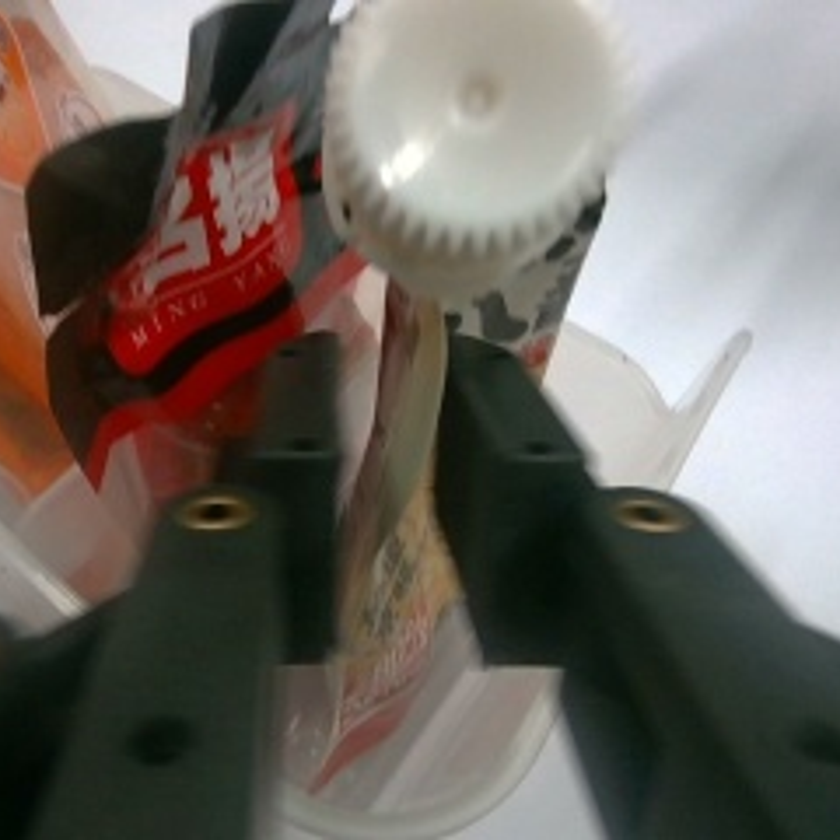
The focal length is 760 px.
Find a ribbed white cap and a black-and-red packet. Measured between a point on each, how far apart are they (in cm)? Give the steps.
Ribbed white cap: at (477, 134), depth ≈ 7.6 cm
Black-and-red packet: at (180, 264), depth ≈ 11.3 cm
Difference in the image plane ≈ 3.8 cm
Depth difference = 11.3 - 7.6 = 3.7 cm
Distance = sqrt(difference in the image plane^2 + depth difference^2) = sqrt(3.8^2 + 3.7^2) = 5.3 cm
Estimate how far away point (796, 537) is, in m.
0.229
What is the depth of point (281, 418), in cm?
9.0
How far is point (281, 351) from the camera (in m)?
0.120
